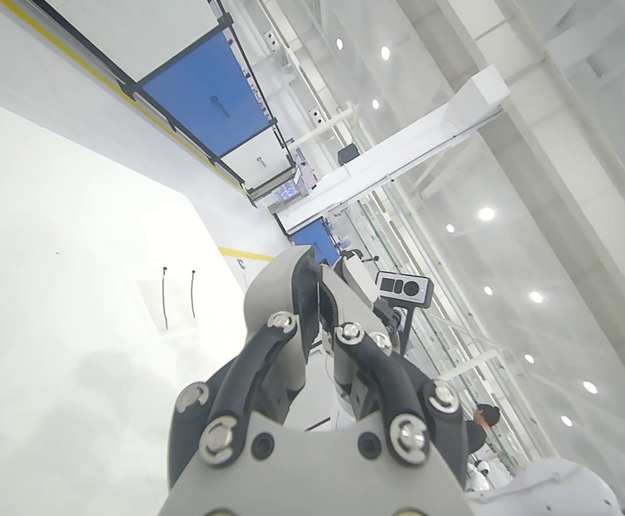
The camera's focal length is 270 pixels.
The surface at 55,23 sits 1.42 meters from the camera.
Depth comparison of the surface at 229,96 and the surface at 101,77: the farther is the surface at 229,96.
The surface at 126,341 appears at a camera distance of 0.32 meters.
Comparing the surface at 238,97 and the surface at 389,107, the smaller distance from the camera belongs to the surface at 238,97.
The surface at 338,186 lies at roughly 3.41 meters from the camera.
